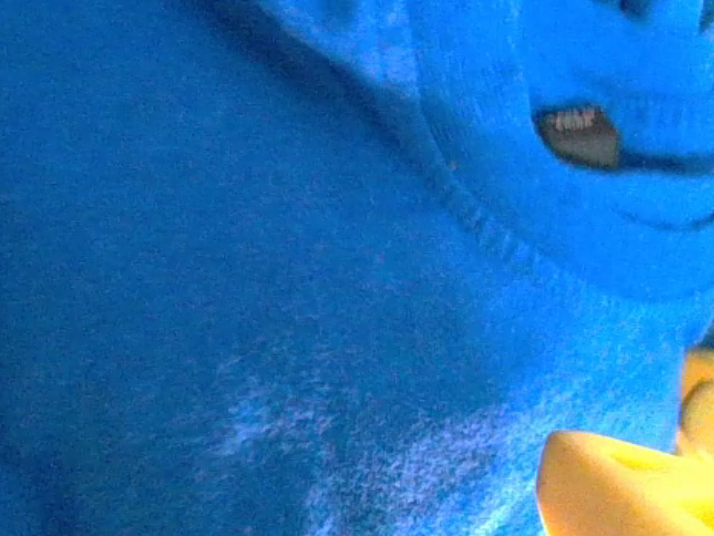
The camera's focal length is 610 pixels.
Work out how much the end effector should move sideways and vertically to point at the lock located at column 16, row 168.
The camera can't see the lock from here.
To line the hand up with the blue cloth located at column 195, row 250, how far left or right, and how far up or down?
Left by 1.4 cm; up by 3.4 cm.
